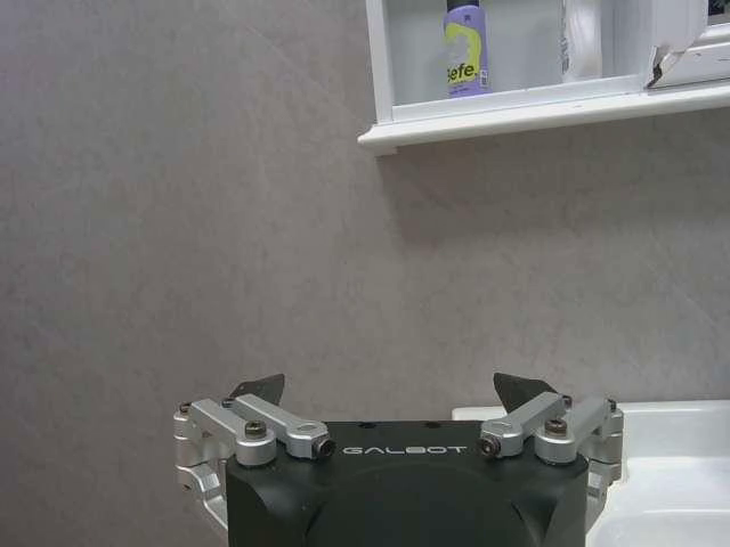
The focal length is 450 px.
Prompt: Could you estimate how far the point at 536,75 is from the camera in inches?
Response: Its depth is about 21.7 in.

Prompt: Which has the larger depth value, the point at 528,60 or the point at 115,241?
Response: It's the point at 115,241.

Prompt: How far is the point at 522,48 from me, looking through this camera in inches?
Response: Approximately 21.6 in.

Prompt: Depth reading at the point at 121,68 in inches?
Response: Approximately 25.0 in.

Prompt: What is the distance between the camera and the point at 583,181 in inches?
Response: Roughly 22.3 in.

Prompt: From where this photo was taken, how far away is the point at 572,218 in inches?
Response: 22.7 in.

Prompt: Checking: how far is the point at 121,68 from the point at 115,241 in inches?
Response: Around 9.9 in, point to point.

